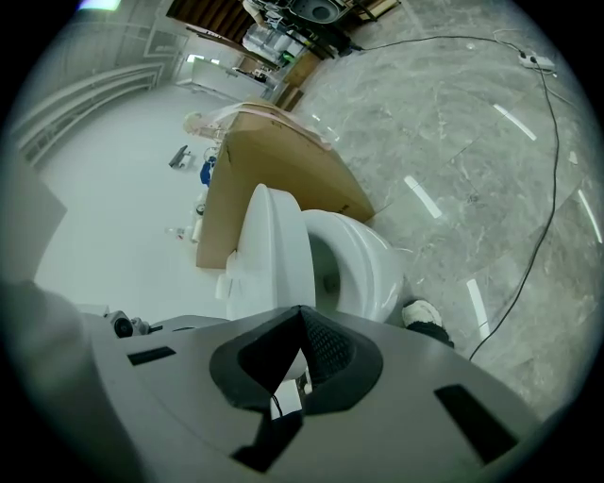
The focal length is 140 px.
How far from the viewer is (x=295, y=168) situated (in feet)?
1.18

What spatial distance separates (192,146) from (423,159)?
1.95 meters

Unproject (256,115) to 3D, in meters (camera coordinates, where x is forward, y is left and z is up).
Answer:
(0.347, 0.142, 0.376)

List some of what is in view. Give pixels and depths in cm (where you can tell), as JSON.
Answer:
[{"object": "lid", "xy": [275, 256]}, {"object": "open bowl", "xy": [358, 265]}, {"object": "shoe", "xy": [424, 316], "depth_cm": 37.2}]

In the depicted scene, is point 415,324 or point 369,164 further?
point 369,164

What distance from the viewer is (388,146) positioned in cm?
60.8

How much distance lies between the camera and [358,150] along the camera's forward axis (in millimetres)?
762

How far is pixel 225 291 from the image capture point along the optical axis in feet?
1.84

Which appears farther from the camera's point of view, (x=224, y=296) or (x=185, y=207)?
(x=185, y=207)

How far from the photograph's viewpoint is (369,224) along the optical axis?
66.2 cm

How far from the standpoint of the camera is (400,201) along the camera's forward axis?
55.2 cm

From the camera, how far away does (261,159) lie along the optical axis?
313 millimetres

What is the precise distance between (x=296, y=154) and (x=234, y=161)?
0.17 m

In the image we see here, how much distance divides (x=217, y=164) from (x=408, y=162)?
0.75 metres

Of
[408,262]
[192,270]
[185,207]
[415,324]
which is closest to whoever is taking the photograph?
[415,324]

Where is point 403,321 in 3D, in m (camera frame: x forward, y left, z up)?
(0.457, -0.407, -0.337)

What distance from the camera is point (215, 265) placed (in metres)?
0.76

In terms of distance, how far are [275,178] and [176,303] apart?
83.6 centimetres
